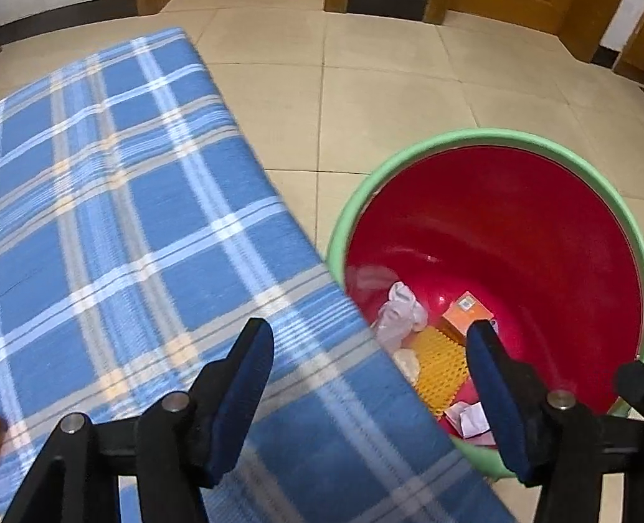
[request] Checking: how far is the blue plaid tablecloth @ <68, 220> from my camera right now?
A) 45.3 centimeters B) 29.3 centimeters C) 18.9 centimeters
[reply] C)
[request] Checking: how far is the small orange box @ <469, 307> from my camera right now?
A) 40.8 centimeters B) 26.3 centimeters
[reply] A)
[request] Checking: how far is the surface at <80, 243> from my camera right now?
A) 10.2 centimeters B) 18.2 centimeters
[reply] B)
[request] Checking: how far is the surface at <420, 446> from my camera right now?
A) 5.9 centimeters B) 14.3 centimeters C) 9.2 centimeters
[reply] B)
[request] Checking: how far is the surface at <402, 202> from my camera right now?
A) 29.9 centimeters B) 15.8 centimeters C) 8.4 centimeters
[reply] A)
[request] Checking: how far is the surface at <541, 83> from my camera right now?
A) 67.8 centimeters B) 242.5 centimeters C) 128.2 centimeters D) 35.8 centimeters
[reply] C)
